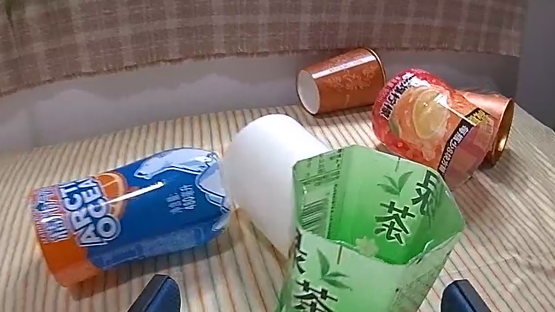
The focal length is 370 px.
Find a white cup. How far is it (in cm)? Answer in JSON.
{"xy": [273, 173], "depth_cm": 22.1}
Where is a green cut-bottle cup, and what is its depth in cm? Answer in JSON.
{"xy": [360, 272], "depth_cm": 10.9}
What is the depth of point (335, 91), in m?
0.387
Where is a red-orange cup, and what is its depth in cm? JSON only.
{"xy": [435, 124], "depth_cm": 29.3}
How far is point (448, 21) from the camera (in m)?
0.453
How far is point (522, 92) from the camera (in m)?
0.624
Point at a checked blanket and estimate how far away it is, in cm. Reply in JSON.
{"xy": [185, 7], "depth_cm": 32.7}
